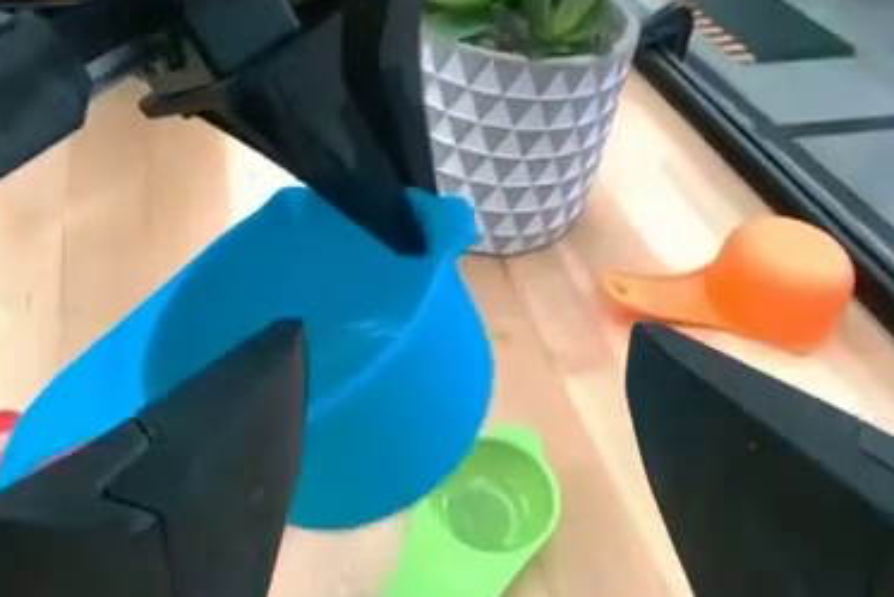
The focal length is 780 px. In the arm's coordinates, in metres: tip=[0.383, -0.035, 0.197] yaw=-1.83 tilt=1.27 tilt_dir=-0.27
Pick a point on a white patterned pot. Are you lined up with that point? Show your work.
White patterned pot: pixel (518, 111)
Where the gripper would land if lowered vertically: below the image
Gap right in the image ≈ 0.050 m
Gap up in the image ≈ 0.263 m
Image right, in the arm's axes = (cos(yaw), sin(yaw)) = (cos(-1.83), sin(-1.83)) = (-0.256, -0.967)
Image up, in the arm's axes = (-sin(yaw), cos(yaw)) = (0.967, -0.256)
Move = gap right · image right + gap up · image up = 0.050 · (-0.256, -0.967) + 0.263 · (0.967, -0.256) = (0.242, -0.116) m
Target = tip + move = (0.383, -0.035) + (0.242, -0.116) = (0.625, -0.151) m
Distance to move = √(0.242² + (-0.116)²) = 0.268 m
Lined up (within 0.02 m)? 0.268 ≥ 0.02, so no
